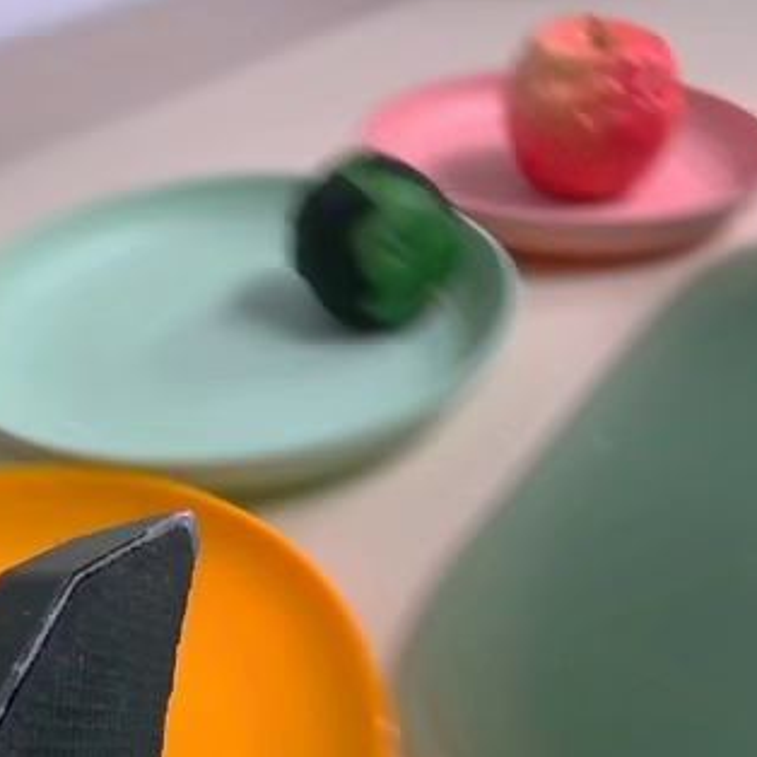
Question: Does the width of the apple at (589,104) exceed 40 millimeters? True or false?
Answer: True.

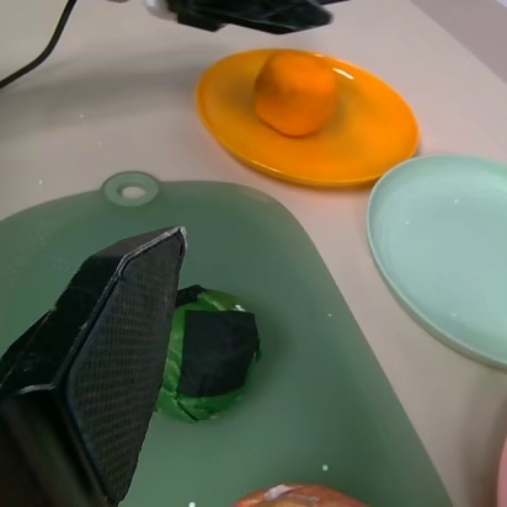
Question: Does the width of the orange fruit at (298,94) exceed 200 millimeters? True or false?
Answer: False.

